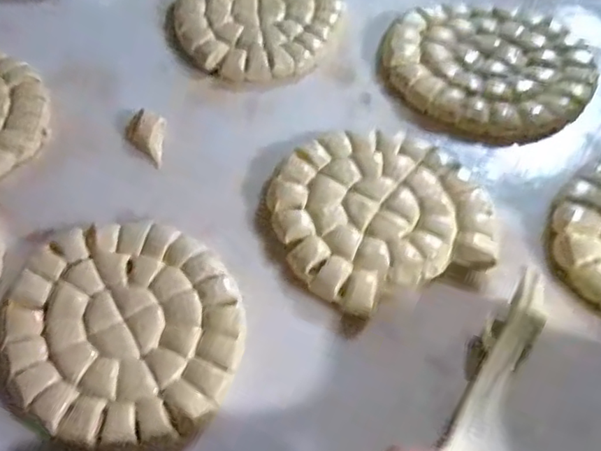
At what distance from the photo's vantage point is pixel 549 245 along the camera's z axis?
0.755m

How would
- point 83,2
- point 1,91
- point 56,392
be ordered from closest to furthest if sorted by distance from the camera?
point 56,392 < point 1,91 < point 83,2

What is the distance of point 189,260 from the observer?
0.640m

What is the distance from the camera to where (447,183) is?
76.7 centimetres

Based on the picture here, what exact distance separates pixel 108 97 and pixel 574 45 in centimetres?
71.0

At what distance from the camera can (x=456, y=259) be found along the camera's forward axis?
717 mm

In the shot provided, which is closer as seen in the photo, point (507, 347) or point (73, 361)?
point (73, 361)

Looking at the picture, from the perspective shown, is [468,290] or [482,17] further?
[482,17]

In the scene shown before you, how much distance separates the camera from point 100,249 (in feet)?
2.088

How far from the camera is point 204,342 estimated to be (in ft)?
1.929

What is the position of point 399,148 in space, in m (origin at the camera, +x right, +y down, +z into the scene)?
(0.122, -0.098, 0.791)

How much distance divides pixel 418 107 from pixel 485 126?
9.3 centimetres

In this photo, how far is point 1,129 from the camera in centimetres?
72.6

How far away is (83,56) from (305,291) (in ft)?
2.209

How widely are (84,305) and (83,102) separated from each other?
1.131 ft

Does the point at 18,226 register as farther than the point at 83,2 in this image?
No

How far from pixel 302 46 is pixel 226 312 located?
47.3 cm

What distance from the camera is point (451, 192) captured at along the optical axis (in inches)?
29.84

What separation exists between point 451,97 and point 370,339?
15.84 inches

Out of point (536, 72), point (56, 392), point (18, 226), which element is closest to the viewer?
point (56, 392)

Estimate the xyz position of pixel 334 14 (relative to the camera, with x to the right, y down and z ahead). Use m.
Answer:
(0.042, -0.330, 0.947)

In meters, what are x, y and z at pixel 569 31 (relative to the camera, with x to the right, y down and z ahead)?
(0.399, -0.293, 0.995)

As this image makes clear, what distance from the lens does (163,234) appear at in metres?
0.657
